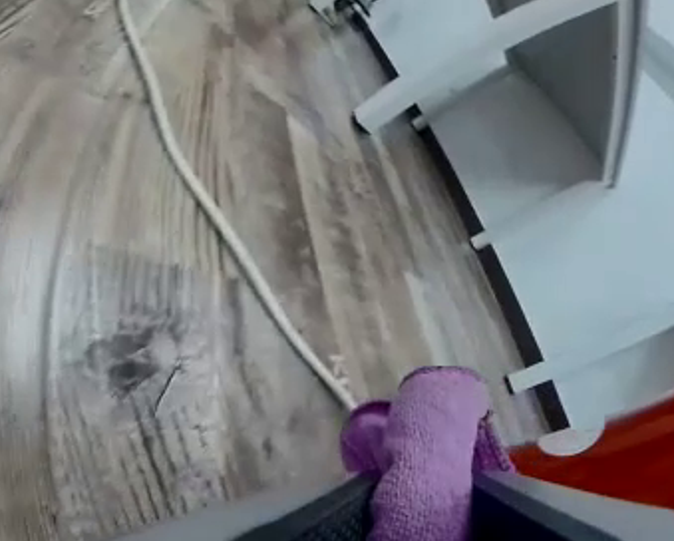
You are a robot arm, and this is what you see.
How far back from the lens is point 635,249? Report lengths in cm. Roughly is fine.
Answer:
About 87 cm.
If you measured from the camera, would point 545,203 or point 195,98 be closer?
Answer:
It looks like point 195,98 is nearer.
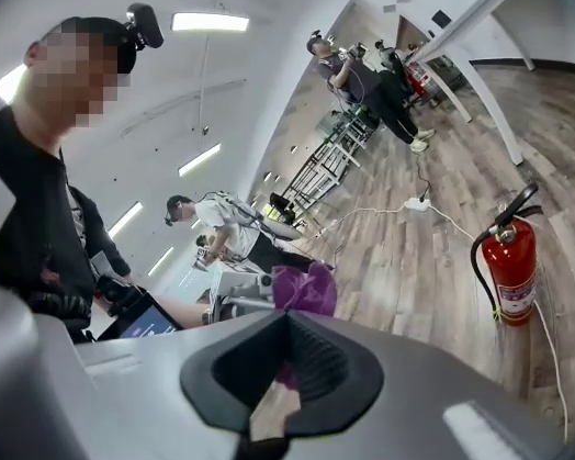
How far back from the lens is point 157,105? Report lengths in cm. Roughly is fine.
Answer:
About 196 cm.
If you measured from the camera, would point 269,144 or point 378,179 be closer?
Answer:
It looks like point 378,179 is nearer.
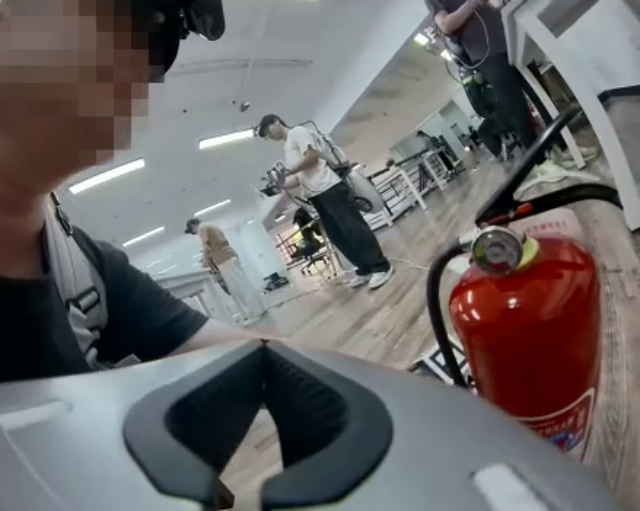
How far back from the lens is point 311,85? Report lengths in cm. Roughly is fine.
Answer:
About 374 cm.
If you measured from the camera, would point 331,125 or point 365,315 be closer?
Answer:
It looks like point 365,315 is nearer.
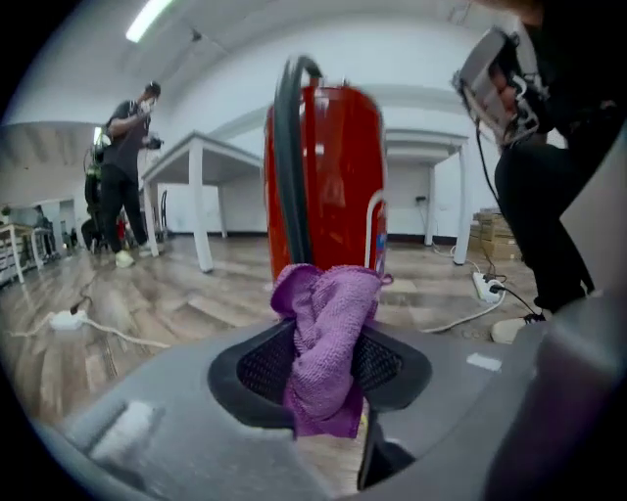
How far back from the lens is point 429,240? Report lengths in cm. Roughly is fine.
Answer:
About 113 cm.
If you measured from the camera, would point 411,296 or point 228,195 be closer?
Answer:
It looks like point 411,296 is nearer.
